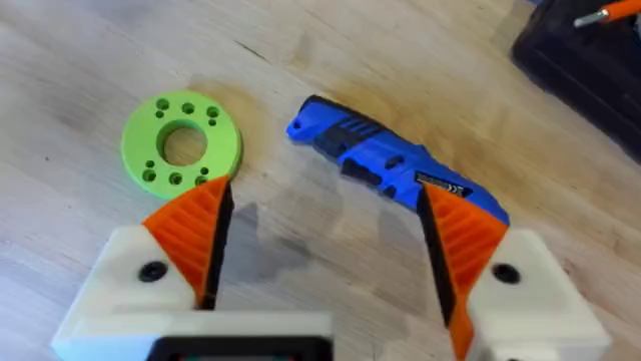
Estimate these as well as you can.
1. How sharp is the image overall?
Somewhat soft and blurry
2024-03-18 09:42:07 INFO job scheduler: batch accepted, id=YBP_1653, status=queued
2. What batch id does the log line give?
YBP_1653
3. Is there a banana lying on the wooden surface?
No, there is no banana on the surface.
4. How much distance lies between pixel <204, 44> and the green disc at <182, 142>, point to point?
~9.3cm
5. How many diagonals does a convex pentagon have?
Five diagonals
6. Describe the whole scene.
A gripper with white mounts and orange ribbed fingers reaches over a pale wooden surface. A flat green ring with small holes lies on the left, and a blue and black handheld tool lies to the right of it. Part of a dark object shows in the upper right corner.
7. how far between pixel <334, 200> and pixel <118, 208>
~17.4cm
